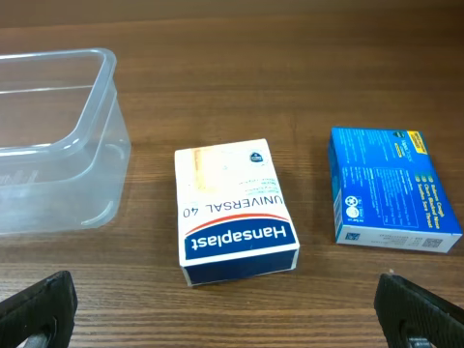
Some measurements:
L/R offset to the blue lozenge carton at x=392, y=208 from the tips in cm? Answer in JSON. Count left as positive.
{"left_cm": -11.6}

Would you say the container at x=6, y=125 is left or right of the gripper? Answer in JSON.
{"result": "left"}

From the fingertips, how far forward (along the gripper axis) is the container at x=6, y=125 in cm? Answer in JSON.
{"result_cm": 28.3}

